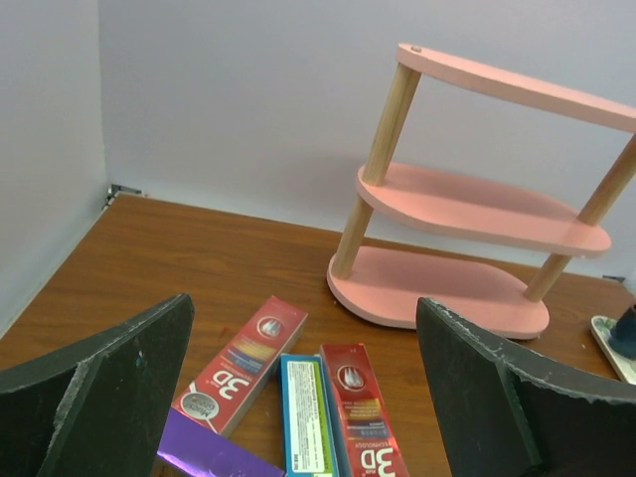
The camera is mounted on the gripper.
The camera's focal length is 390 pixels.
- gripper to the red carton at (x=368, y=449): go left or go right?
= right
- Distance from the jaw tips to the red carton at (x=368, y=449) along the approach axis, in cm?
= 1.8
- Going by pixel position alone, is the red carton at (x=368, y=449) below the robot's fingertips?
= yes
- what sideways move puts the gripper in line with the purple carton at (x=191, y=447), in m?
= left 0.106
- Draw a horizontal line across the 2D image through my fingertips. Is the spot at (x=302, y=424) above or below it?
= below
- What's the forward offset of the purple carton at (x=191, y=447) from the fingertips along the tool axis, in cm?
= 0.8
